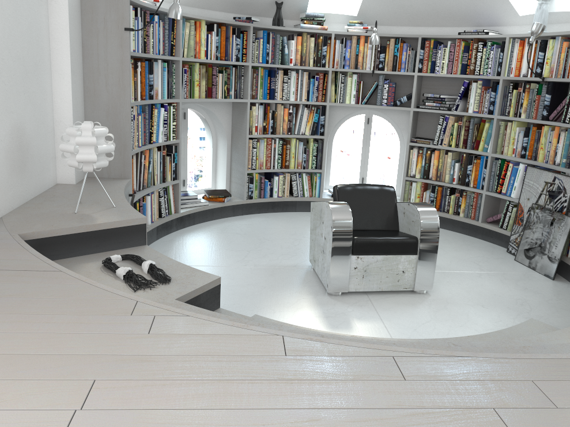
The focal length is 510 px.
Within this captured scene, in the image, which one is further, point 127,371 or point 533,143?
point 533,143

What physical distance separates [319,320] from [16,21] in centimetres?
258

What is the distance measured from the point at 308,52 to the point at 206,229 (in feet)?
7.38

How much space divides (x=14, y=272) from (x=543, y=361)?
6.65ft

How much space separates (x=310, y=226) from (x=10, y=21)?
101 inches

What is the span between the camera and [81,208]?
3.12 meters

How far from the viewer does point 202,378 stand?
4.84ft

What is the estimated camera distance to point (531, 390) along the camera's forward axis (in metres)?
1.51

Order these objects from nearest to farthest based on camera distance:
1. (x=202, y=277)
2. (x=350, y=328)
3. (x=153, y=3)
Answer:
1. (x=202, y=277)
2. (x=350, y=328)
3. (x=153, y=3)

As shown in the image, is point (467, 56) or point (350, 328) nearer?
point (350, 328)

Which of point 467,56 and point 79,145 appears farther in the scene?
point 467,56

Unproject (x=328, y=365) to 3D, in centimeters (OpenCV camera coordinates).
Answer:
(13, 46, 158)

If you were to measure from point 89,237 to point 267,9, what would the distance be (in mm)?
3672

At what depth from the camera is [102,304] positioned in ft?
6.19

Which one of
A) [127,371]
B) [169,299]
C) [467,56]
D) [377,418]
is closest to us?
[377,418]

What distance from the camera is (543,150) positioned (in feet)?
15.4

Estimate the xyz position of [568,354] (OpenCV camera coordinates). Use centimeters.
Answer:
(95, 47, 173)

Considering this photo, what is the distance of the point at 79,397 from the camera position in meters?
1.36

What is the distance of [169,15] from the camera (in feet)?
12.3

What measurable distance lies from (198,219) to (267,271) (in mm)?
1443

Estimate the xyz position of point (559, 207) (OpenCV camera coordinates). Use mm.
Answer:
(2362, -50, 4393)

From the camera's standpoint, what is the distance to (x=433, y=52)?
539cm

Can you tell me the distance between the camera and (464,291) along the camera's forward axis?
3991 millimetres
